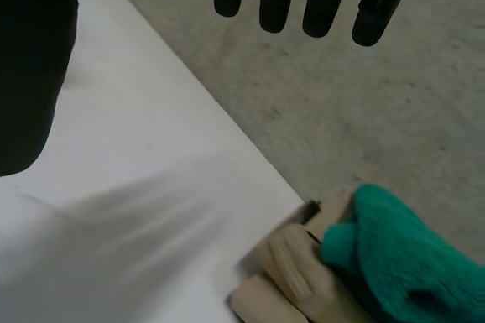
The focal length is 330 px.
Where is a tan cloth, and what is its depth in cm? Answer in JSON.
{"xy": [288, 255], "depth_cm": 27.7}
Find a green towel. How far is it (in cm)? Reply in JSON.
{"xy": [424, 284], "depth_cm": 19.5}
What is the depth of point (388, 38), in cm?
57.5
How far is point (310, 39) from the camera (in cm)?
62.7
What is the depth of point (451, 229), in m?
0.565
